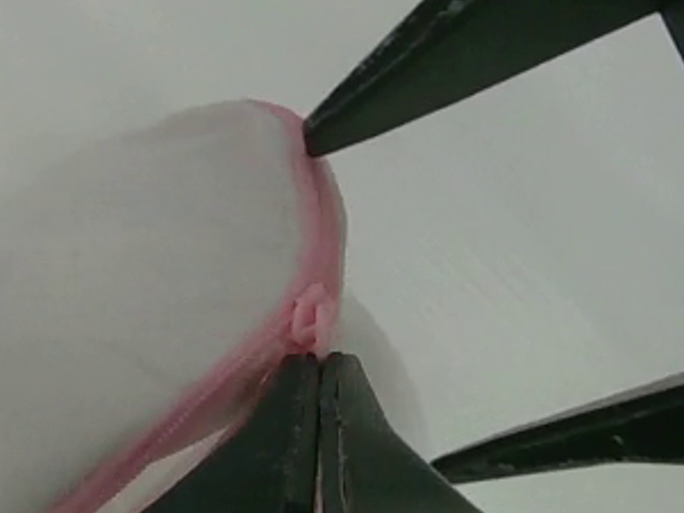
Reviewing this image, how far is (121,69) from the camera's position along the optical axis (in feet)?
1.35

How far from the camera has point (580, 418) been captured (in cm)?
14.8

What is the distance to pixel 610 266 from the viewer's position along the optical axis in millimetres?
478

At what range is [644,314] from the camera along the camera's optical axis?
47.5 cm

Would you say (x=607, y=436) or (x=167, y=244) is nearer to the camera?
(x=607, y=436)

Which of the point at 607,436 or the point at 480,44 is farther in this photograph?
the point at 480,44

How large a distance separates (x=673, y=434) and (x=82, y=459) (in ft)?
0.82

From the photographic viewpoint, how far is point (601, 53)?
21.02 inches

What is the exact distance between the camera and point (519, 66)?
0.18 m

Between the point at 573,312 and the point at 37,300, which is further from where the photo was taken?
the point at 573,312

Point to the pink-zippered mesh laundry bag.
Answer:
[28, 341]

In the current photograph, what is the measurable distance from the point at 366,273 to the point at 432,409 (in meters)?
0.07

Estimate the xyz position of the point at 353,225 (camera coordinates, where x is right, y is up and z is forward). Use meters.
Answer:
(0.005, 0.015, 0.426)

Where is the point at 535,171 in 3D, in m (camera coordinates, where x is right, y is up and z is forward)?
(0.104, 0.046, 0.482)

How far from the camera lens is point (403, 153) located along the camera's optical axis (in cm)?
45.4

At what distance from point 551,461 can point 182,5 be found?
1.133ft

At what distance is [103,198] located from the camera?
14.88 inches

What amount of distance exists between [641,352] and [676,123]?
0.507 ft
